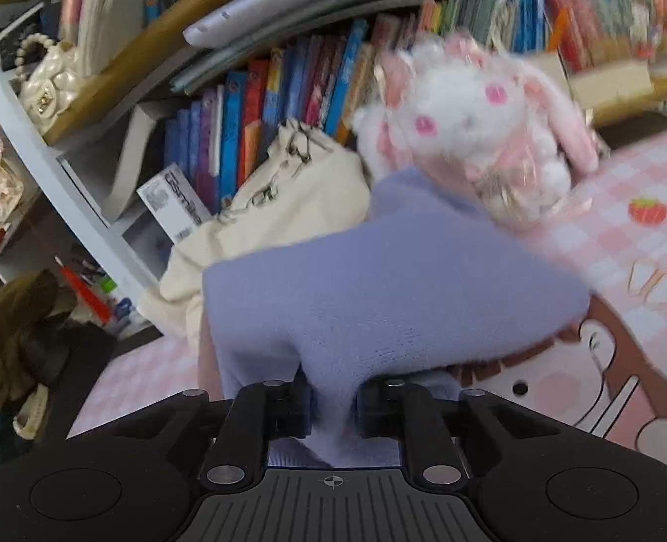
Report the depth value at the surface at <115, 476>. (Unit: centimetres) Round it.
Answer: About 5 cm.
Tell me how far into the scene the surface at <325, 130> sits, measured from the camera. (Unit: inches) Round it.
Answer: It's about 16 in away.
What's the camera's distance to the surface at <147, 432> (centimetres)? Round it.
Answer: Estimated at 7 cm.
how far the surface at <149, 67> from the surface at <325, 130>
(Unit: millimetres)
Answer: Just about 239 mm.
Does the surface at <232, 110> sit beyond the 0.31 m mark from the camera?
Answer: Yep.
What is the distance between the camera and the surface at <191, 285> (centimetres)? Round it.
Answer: Its depth is about 40 cm.
